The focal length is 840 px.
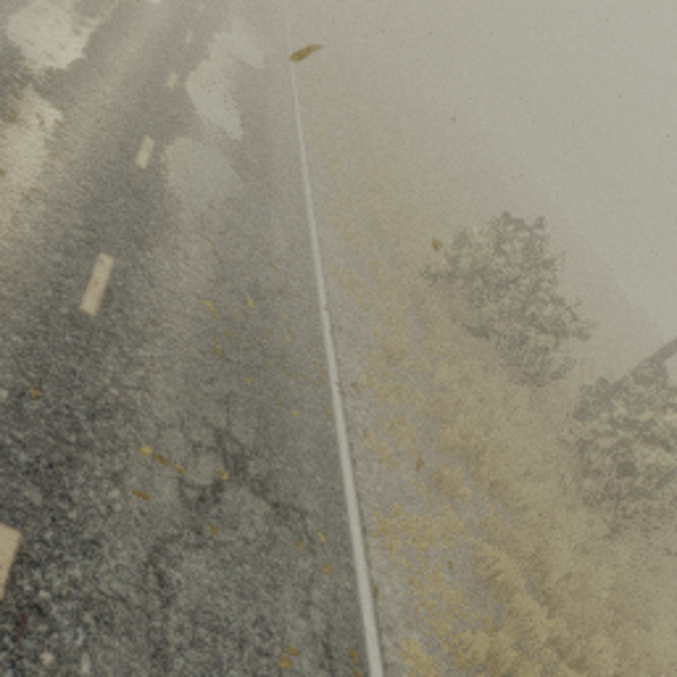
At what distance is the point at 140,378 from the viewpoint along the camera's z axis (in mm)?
8915

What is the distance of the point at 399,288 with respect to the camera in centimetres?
1759

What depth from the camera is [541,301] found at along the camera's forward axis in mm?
18472

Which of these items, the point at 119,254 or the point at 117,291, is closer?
the point at 117,291

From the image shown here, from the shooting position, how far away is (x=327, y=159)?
23.8 metres

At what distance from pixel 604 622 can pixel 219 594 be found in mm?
6564

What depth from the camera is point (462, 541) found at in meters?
11.3

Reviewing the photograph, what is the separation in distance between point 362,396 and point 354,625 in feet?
16.9

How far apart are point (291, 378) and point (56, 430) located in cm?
431

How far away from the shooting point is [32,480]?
6.74m

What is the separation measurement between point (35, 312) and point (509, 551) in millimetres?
6690

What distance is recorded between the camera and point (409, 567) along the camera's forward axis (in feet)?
32.1

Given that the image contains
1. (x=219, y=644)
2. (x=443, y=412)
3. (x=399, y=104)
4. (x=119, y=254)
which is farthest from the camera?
(x=399, y=104)

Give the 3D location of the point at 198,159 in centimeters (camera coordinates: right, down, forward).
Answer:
(-252, -320, 1574)

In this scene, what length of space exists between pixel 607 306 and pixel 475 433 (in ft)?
72.0

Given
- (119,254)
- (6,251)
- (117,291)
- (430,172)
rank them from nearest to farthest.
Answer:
(6,251)
(117,291)
(119,254)
(430,172)

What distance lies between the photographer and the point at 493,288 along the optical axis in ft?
61.0

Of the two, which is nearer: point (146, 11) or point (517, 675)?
point (517, 675)

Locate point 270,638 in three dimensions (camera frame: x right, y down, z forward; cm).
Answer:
(-58, 261, 709)

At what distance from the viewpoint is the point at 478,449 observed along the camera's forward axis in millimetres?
13804

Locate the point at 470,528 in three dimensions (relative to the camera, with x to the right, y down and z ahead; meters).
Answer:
(1.88, 2.72, 11.73)

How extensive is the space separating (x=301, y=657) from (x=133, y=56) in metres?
14.5

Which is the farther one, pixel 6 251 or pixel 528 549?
pixel 528 549
